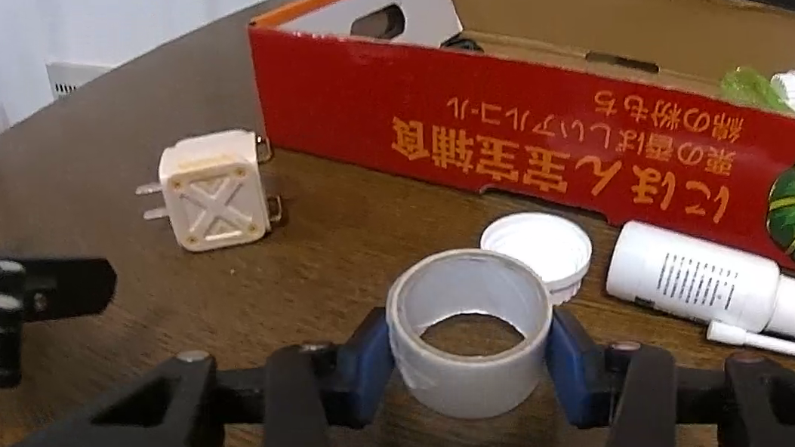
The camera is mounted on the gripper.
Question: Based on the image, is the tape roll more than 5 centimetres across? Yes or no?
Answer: no

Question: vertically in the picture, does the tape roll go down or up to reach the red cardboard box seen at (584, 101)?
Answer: up

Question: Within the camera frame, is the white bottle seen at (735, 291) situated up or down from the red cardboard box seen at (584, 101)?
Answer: down

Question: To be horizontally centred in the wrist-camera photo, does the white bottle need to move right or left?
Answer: left

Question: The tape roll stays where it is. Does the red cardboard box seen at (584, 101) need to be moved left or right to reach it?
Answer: left

